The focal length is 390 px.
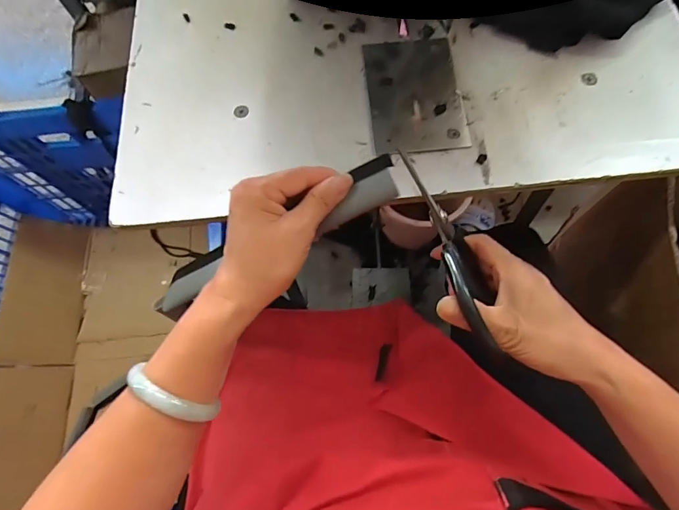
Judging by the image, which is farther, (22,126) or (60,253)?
(60,253)

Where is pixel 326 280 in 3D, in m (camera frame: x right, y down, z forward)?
(-0.033, 0.068, 1.029)

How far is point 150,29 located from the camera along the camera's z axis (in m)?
0.45

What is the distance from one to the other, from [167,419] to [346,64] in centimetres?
37.0

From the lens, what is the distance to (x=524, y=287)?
28.2 centimetres

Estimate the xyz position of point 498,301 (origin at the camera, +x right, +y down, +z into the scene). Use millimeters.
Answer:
(120, 35, 292)

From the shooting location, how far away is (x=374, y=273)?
0.84 meters

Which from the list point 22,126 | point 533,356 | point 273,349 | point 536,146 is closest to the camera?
point 533,356

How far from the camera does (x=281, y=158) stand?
0.39m

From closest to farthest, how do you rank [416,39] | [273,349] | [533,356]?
[533,356], [416,39], [273,349]

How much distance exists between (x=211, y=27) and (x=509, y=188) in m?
0.37

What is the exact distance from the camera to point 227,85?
424 millimetres

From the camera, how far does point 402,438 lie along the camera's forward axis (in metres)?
0.40

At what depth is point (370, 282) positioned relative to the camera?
32.49 inches

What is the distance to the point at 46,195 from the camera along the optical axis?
3.307 feet

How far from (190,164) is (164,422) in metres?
0.24

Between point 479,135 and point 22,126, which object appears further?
point 22,126

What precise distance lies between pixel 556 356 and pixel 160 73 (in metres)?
0.46

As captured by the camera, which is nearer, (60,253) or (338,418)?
(338,418)

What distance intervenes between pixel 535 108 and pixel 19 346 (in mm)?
1143

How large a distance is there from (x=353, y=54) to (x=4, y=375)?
1028 mm

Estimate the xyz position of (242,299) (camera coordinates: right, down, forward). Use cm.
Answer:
(-6.7, 3.1, 27.8)

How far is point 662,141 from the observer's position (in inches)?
14.31
